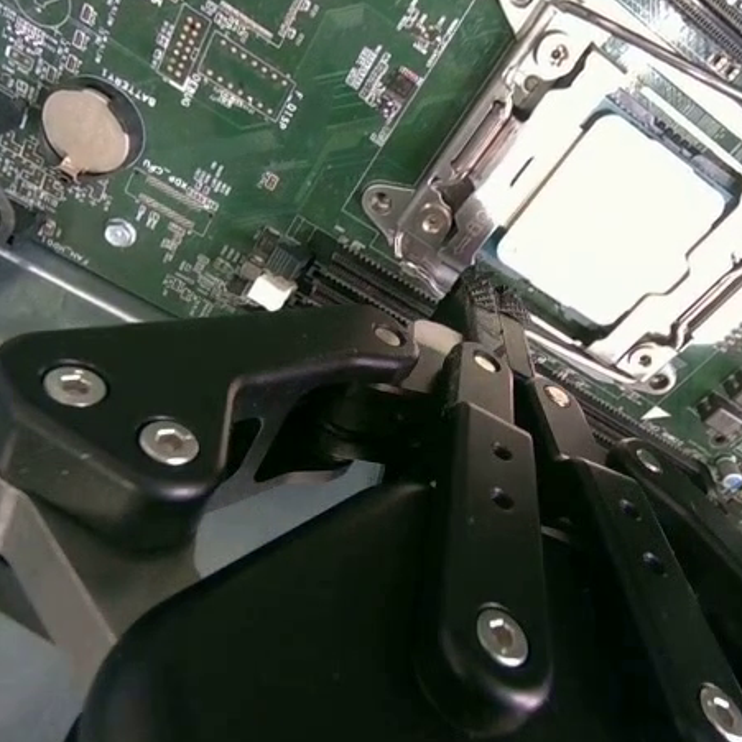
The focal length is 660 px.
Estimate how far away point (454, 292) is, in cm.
15.5
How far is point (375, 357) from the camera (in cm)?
10.4
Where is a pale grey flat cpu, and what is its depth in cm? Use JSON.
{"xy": [611, 216], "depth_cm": 15.2}
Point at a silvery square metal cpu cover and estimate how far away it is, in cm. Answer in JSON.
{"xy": [528, 119], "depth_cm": 14.3}
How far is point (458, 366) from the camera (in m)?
0.114
